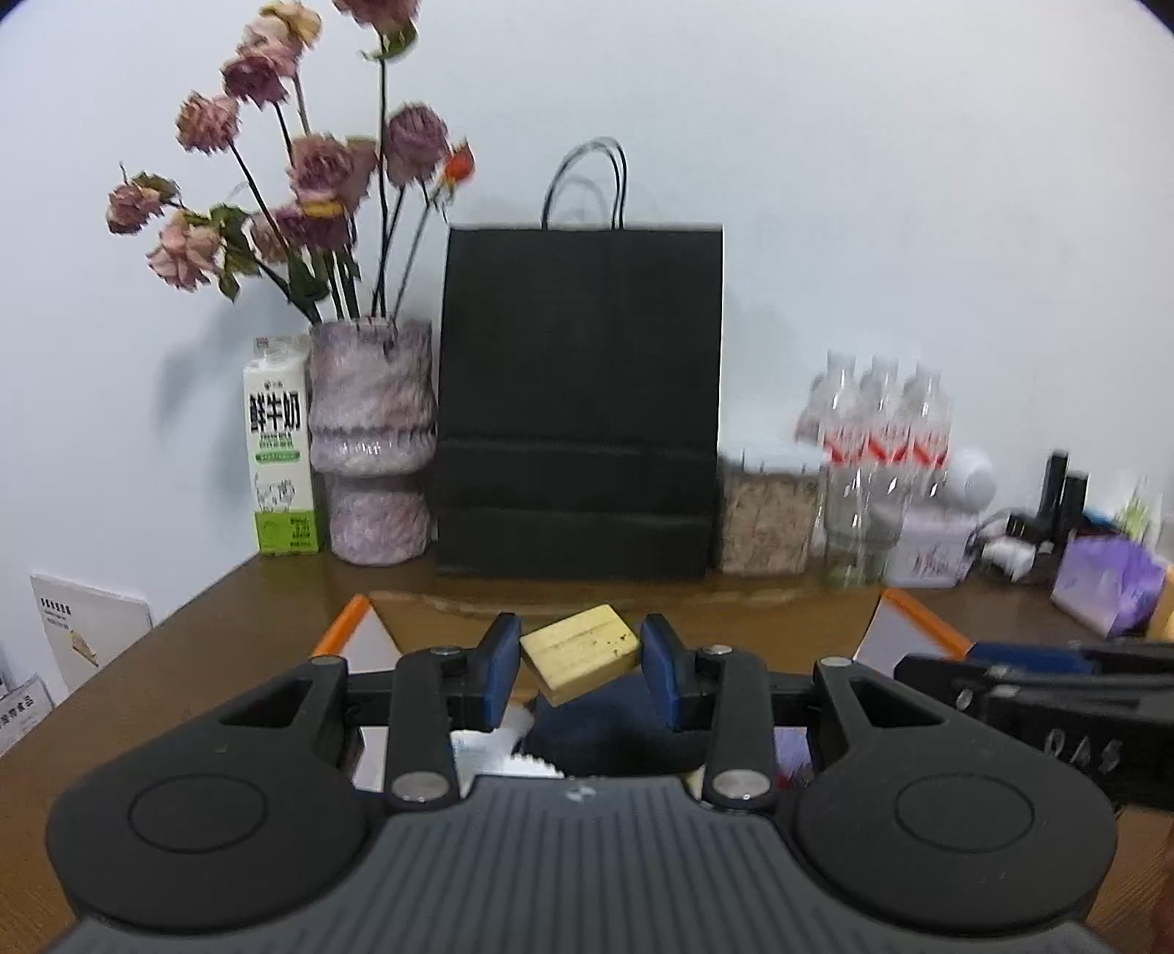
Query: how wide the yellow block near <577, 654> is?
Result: 0.028 m
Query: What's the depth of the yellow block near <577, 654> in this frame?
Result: 0.140 m
